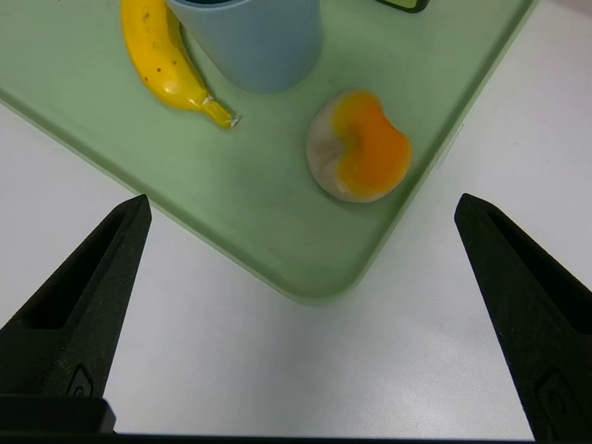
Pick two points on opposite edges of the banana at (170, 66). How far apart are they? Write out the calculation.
True size: about 3.1 cm
Opposite edges: (144, 83), (187, 56)
Size in the image = sqrt((187 - 144)^2 + (83 - 56)^2) = 51 px
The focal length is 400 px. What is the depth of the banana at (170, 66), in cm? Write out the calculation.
Depth = focal length * true size / size in the image = 400 * 3.1 / 51 = 24.3 cm
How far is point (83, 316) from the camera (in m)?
0.074
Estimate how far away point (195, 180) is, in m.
0.262
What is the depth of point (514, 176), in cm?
22.7
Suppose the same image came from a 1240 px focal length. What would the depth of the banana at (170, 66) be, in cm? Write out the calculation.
Depth = focal length * true size / size in the image = 1240 * 3.1 / 51 = 75.4 cm
